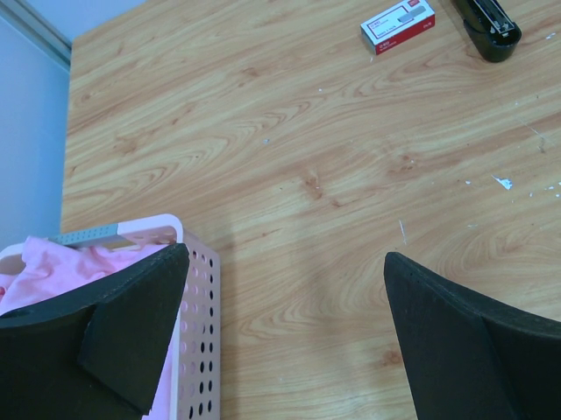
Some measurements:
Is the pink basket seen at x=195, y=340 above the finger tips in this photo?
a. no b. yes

a. no

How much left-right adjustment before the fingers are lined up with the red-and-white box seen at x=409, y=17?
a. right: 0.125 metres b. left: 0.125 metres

a. right: 0.125 metres

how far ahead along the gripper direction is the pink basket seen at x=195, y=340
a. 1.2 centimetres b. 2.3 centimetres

a. 1.2 centimetres

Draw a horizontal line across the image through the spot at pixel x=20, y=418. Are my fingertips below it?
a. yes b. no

b. no

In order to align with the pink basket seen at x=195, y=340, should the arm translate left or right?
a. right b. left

b. left

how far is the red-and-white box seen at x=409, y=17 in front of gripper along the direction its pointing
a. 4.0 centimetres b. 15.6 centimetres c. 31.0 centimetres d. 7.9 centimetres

c. 31.0 centimetres

